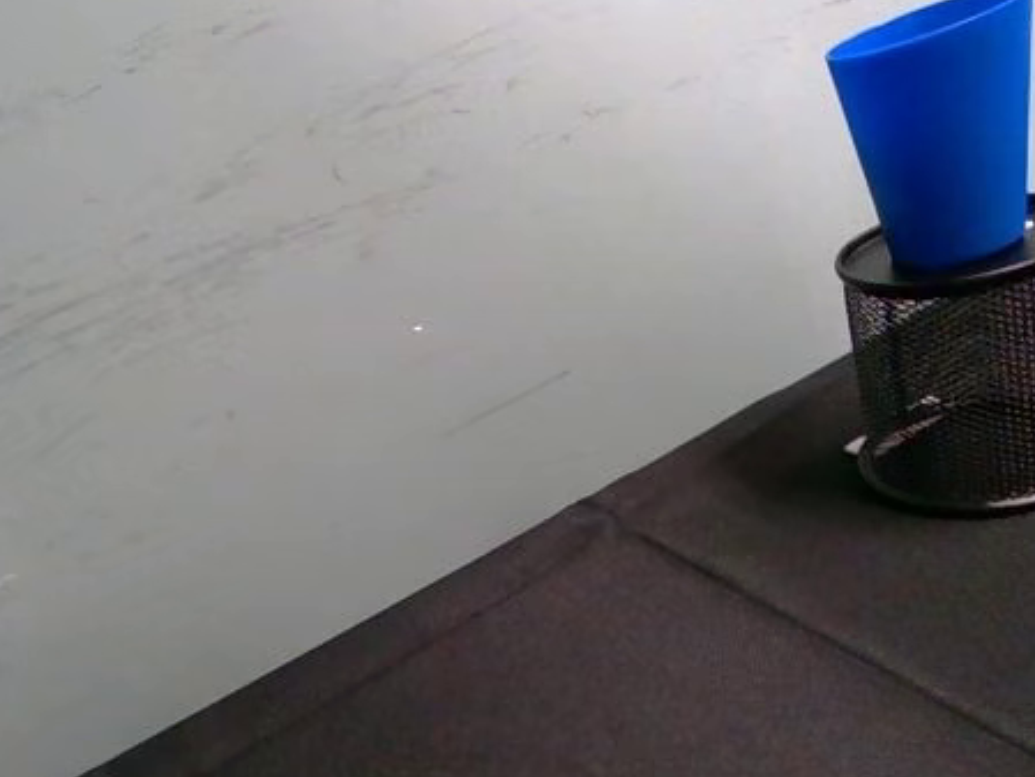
| the blue cup longest visible dimension | 96 millimetres |
